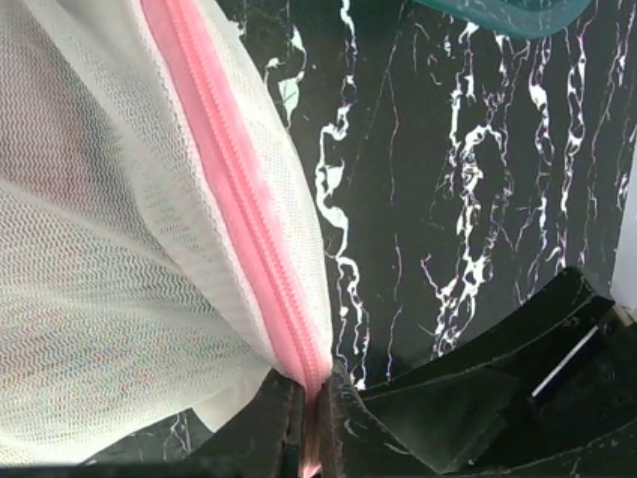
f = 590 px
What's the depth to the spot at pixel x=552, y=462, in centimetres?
16 cm.
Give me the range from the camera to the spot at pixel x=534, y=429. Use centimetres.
20 cm.
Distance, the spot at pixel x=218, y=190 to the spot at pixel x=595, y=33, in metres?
0.50 m.
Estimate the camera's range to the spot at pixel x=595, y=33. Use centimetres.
52 cm.
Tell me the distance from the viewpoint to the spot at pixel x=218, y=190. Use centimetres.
12 cm.
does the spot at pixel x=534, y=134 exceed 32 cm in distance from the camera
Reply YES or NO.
YES.
